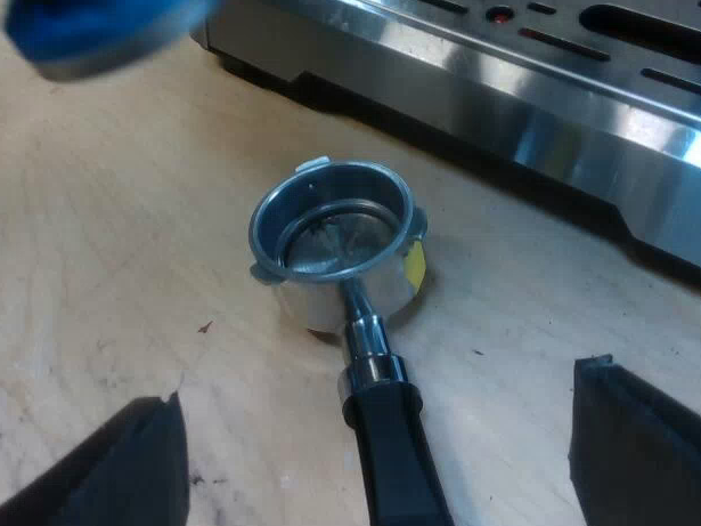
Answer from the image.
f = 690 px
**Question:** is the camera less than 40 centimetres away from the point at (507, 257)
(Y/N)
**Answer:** Y

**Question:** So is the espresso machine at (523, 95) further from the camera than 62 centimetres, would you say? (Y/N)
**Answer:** N

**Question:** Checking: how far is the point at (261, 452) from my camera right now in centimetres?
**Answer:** 23.5 centimetres

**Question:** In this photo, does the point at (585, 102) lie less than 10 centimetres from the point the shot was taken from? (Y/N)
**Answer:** N

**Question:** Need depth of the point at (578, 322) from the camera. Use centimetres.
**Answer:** 24.9 centimetres

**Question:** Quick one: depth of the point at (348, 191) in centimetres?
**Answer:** 26.6 centimetres

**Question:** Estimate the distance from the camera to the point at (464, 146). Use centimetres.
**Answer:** 28.0 centimetres

